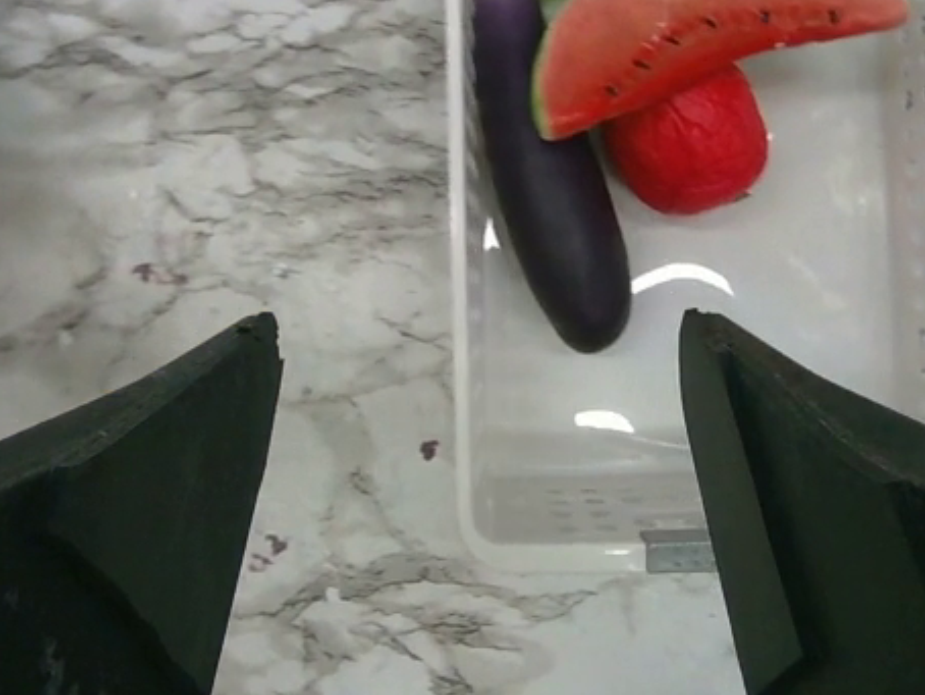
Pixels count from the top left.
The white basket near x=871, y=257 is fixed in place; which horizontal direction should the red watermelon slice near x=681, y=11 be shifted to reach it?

Right.

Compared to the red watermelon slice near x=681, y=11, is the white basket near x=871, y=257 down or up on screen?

Down.

